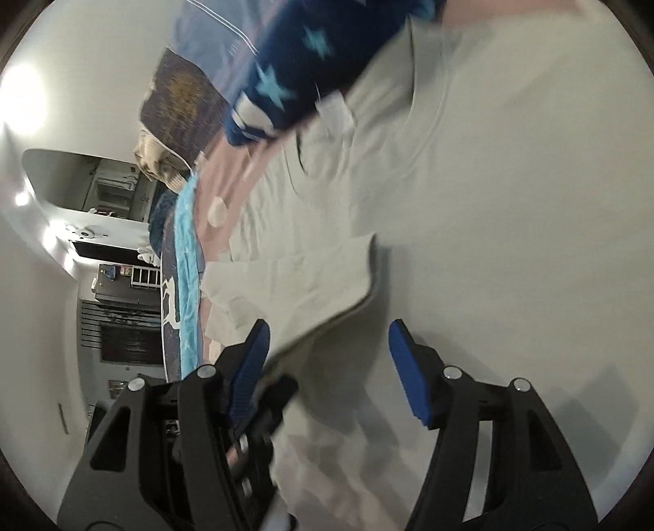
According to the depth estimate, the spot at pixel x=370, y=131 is 16 cm from the camera.
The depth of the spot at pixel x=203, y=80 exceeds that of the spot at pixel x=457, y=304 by 59 cm.
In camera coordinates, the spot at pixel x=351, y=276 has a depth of 15 cm.
